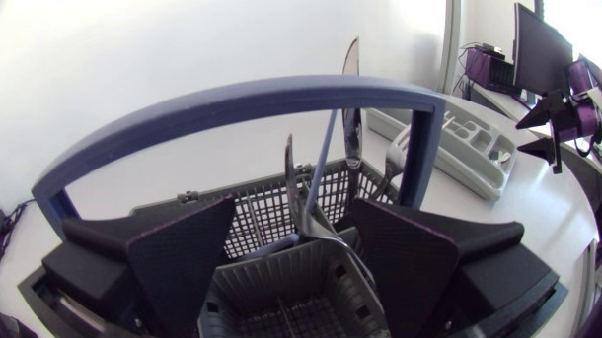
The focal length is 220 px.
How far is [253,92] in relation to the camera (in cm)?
6.3

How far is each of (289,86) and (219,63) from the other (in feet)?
1.671

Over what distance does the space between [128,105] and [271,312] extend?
1.679 ft

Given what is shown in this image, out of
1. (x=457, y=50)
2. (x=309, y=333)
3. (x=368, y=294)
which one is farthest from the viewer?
(x=457, y=50)

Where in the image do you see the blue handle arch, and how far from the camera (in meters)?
(234, 100), 0.061 meters

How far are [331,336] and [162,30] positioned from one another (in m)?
0.598

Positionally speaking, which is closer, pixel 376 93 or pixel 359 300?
pixel 376 93

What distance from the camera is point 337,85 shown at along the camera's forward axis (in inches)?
2.78

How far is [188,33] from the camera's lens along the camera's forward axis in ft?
1.291

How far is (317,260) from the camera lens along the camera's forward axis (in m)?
0.157

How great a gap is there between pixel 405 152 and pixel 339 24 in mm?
632

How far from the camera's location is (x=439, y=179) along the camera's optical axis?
347 mm

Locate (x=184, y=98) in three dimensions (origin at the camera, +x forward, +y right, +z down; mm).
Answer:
(62, -37, -22)

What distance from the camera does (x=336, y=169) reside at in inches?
8.04

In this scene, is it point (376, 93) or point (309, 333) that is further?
point (309, 333)

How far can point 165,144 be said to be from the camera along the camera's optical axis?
475mm

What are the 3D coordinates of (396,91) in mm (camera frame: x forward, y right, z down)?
(80, 38, -30)

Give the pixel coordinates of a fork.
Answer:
(289, 173)

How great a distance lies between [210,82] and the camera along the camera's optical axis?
489mm
